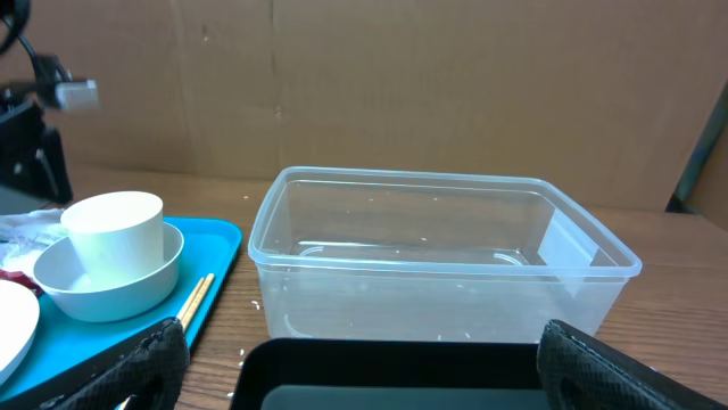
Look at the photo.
Q1. Panning which way, left or right, would carry the white cup out of view before it ever reaches the centre? Answer in JSON.
A1. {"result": "right"}

Q2. Sideways bump of the white cup with the gripper: trailing edge is left or right, camera view? Answer in JSON.
A2. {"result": "right"}

